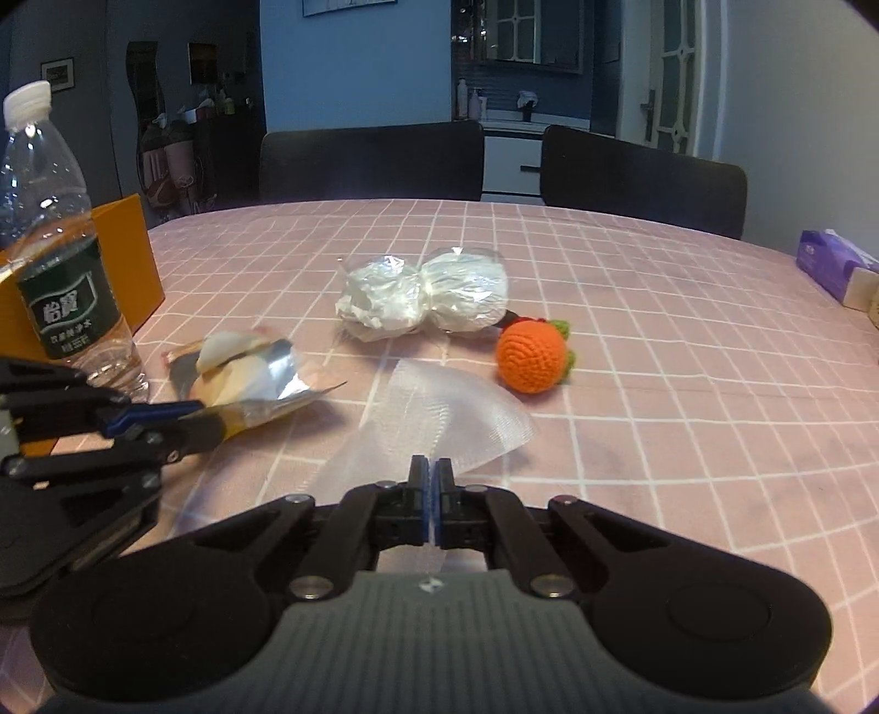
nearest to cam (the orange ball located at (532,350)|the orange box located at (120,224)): the orange ball
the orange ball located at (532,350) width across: 4 cm
